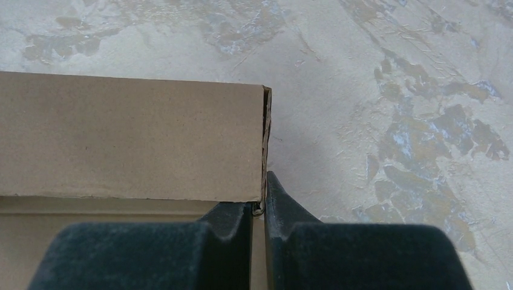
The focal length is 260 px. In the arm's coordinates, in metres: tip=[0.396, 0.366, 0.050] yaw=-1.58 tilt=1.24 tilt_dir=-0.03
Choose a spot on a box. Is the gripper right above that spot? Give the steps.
Box: at (127, 149)
Spot straight below the gripper: (258, 176)
Gap right in the picture ≈ -0.053 m
Gap up in the picture ≈ -0.002 m
Picture right, in the arm's axes = (cos(yaw), sin(yaw)) = (cos(-1.58), sin(-1.58)) = (-0.009, -1.000)
Picture up, in the arm's axes = (-sin(yaw), cos(yaw)) = (1.000, -0.009)
Move = gap right × picture right + gap up × picture up = -0.053 × (-0.009, -1.000) + (-0.002) × (1.000, -0.009) = (-0.002, 0.053) m
New position = tip + move = (0.396, 0.366) + (-0.002, 0.053) = (0.394, 0.419) m
Length of the move = √((-0.002)² + 0.053²) = 0.053 m
Lined up (within 0.02 m)? 0.053 ≥ 0.02, so no
